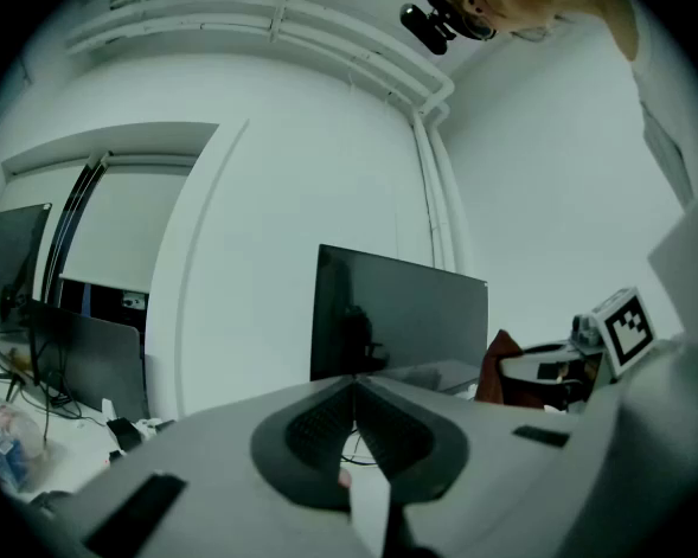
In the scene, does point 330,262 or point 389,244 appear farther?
point 389,244

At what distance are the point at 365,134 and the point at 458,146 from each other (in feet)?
3.198

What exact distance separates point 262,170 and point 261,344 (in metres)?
0.605

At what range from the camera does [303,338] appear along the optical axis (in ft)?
1.710

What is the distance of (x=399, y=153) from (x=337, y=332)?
115.7 centimetres

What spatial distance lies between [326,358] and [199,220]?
0.539 m

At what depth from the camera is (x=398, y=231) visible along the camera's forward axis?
0.804 m

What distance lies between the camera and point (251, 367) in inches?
17.24

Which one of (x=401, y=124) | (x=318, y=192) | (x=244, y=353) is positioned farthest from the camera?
(x=401, y=124)

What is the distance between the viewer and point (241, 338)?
1.465 feet

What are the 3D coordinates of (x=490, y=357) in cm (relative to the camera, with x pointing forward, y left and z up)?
(17.8, -17.9, -9.8)

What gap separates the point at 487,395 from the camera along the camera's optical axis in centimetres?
16.3

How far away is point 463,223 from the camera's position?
0.934 meters

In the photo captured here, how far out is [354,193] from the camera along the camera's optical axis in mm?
739

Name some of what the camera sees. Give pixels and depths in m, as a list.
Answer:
- cloth [492, 382]: 0.164 m

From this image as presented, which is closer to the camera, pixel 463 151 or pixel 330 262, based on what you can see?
pixel 330 262

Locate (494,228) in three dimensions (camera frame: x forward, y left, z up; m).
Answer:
(0.870, -0.860, 0.315)

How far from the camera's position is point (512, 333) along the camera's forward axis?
0.668 metres
